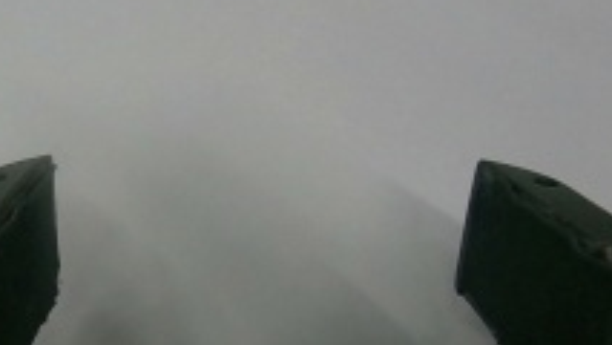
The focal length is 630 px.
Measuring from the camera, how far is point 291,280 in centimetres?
13.7

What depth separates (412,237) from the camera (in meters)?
0.147

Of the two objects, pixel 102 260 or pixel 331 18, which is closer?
pixel 102 260

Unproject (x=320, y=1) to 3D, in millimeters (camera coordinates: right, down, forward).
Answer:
(3, -50, 184)

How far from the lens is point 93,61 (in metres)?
0.160

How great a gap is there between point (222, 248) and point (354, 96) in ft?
0.184

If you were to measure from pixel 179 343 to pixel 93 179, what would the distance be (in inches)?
1.74

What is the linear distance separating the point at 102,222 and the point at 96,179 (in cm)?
1.2

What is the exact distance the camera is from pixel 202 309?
0.130 m

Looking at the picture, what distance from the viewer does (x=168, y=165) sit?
14.6 centimetres

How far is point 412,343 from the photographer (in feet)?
0.439

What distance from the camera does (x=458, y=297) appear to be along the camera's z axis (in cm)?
14.1

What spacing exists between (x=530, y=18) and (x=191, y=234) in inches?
4.72

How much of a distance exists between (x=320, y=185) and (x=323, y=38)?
4.8cm

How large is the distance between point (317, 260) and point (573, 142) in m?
0.075

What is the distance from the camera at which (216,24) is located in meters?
0.174

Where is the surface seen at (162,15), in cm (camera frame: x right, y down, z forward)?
(-4.1, -4.4, 17.2)

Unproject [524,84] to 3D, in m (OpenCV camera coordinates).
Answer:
(0.057, -0.023, 0.178)

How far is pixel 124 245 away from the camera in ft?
0.440
